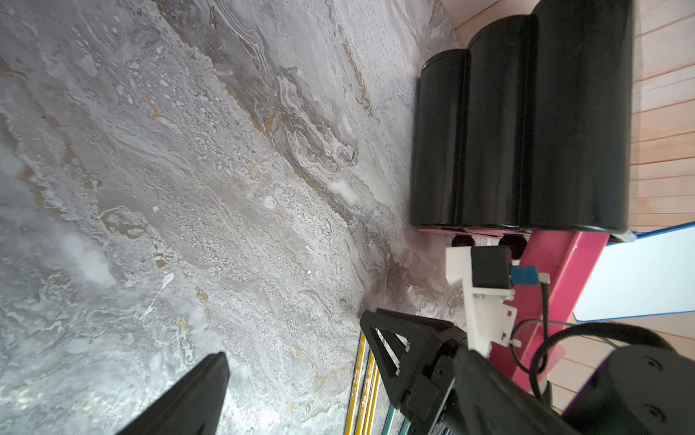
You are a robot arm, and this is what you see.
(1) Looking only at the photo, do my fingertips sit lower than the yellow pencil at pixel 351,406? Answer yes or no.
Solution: No.
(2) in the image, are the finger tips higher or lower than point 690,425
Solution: In the image, the finger tips appear higher than point 690,425.
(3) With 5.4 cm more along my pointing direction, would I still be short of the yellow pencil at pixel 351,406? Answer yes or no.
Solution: yes
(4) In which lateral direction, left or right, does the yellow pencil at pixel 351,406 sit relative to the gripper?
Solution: From what I can see, right.
